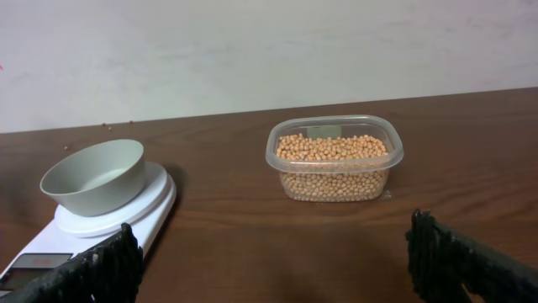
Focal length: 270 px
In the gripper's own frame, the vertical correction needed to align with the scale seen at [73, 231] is 14.3 cm down.
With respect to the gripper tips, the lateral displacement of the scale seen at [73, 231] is 22.2 cm to the left.
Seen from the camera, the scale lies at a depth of 31.0 cm.
